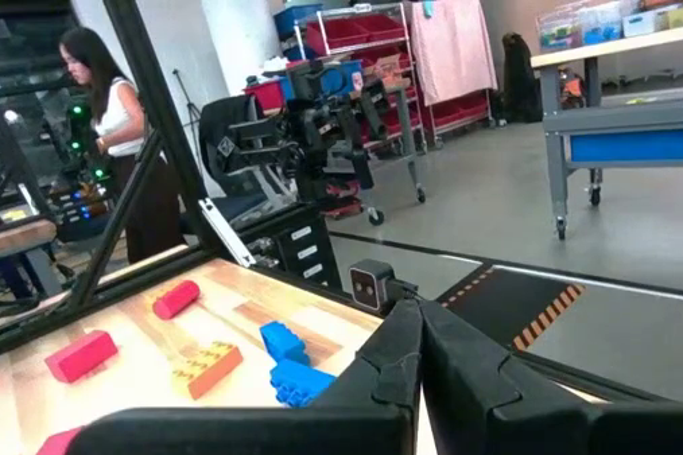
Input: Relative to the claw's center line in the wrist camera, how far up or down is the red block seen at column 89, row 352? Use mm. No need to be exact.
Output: 182 down
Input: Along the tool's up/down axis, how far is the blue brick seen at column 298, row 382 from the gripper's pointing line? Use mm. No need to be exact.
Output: 138 down
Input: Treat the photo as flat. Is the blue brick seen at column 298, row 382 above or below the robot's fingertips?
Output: below
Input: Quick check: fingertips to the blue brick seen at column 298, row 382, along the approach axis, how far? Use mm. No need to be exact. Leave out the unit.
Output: 157
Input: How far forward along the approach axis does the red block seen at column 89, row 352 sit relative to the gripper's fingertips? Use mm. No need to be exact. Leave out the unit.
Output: 258
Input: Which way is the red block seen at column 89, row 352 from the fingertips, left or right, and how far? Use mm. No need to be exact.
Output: 286 to the left
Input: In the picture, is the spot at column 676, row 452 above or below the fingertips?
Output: below
